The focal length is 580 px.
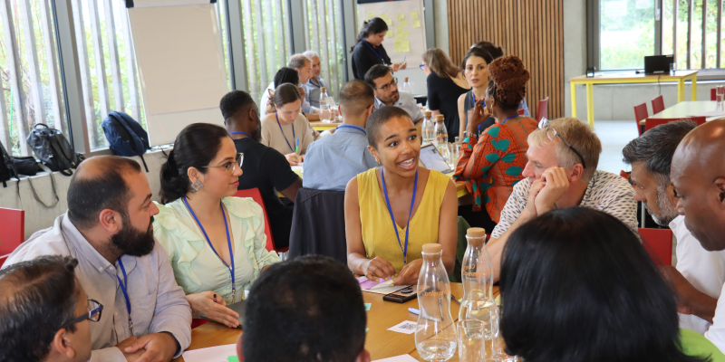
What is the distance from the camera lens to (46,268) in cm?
137

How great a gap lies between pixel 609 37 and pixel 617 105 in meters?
1.30

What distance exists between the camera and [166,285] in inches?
78.3

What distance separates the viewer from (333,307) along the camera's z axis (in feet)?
2.85

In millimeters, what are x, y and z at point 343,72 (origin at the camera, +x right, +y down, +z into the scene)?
(-328, -1914, 10281)

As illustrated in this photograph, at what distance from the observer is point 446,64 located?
6.23 meters

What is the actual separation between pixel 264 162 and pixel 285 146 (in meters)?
1.80

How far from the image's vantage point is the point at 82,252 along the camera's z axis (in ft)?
5.84

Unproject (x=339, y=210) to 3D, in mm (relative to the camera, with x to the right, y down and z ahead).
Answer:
(-114, 146, 2881)

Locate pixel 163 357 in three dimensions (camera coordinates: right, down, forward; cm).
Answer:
(-57, 50, 165)

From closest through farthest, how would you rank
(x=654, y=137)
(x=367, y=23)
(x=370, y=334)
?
1. (x=370, y=334)
2. (x=654, y=137)
3. (x=367, y=23)

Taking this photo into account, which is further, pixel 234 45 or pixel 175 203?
pixel 234 45

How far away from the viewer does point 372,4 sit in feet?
33.1

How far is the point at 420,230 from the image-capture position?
2496mm

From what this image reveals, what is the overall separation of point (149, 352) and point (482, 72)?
14.7 feet

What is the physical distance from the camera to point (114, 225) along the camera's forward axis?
5.91ft

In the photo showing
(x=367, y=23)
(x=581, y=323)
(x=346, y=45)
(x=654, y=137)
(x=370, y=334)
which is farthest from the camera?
(x=346, y=45)

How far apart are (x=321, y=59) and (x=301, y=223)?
720 cm

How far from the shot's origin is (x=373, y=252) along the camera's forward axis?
2.55 meters

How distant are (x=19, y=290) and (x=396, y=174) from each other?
1.63 m

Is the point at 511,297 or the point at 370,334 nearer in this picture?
the point at 511,297

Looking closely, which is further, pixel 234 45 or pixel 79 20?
pixel 234 45

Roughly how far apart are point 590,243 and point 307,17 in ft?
29.4
